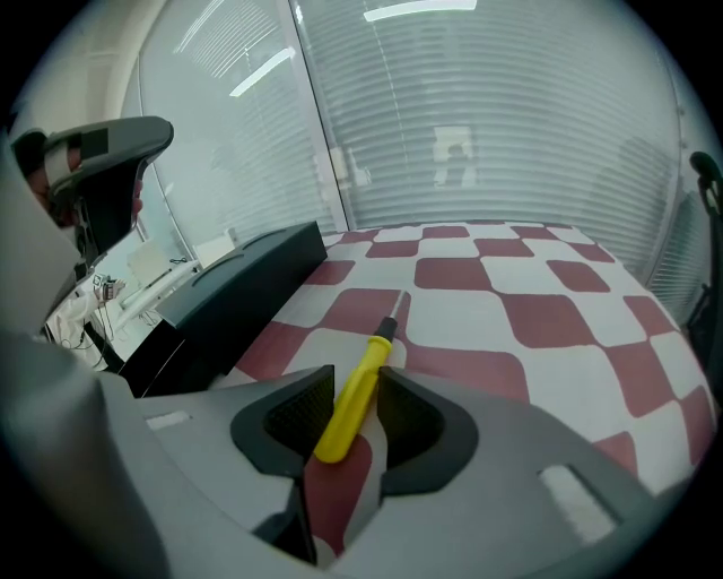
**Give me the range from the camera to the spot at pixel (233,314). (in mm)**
135 mm.

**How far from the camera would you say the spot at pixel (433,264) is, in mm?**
I'd say 200 mm.

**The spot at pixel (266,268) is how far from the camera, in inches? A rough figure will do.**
The depth is 7 in.

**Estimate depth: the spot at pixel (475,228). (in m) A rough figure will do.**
The camera is 0.26 m from the spot at pixel (475,228).

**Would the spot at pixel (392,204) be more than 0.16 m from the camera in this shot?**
Yes

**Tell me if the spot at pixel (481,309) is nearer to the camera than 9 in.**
Yes

